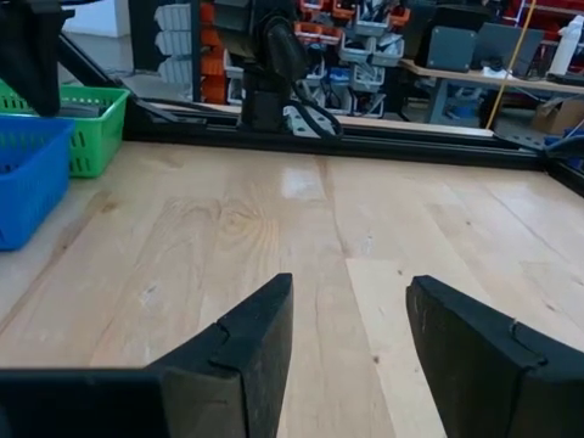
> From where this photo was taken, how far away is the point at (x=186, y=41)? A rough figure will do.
219 cm
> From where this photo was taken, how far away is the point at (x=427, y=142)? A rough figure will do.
48 cm
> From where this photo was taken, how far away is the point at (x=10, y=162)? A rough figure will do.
33 cm
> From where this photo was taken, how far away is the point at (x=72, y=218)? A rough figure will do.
29 cm
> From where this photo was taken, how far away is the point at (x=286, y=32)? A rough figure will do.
40 cm
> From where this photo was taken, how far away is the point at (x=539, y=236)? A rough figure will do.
34 cm
